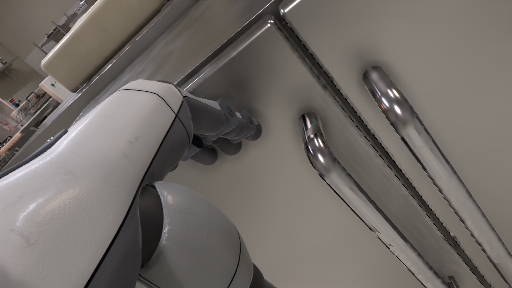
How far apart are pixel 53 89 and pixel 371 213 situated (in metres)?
3.730

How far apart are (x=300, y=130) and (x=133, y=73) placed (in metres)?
0.304

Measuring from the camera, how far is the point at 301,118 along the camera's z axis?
233 mm

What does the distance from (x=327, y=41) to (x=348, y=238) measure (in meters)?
0.168

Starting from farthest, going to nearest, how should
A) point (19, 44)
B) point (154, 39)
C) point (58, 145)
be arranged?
point (19, 44) > point (154, 39) > point (58, 145)

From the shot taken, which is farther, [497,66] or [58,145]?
[497,66]

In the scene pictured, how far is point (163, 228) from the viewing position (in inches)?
3.73

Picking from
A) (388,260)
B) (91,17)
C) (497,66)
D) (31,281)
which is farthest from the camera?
(91,17)

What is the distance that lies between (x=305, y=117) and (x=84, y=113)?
42.8 cm

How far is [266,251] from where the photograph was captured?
309 mm

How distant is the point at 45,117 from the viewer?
147.67 inches

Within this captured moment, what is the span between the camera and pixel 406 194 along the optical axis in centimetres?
27.6

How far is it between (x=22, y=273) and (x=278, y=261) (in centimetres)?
27.0

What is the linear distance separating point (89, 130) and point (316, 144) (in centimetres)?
13.2

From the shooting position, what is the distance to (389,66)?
0.219 meters

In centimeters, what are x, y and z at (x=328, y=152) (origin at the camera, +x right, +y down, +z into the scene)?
(4.0, 0.5, 20.5)

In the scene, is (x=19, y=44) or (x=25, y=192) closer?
(x=25, y=192)

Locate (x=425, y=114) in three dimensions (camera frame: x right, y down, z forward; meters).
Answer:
(0.110, -0.019, 0.238)

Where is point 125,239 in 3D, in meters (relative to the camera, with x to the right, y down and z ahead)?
(-0.029, 0.021, 0.082)

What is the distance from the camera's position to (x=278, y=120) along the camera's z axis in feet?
0.782

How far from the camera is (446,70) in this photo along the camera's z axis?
221mm

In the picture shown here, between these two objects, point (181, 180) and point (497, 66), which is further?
point (181, 180)

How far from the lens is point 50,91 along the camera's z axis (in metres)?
3.350
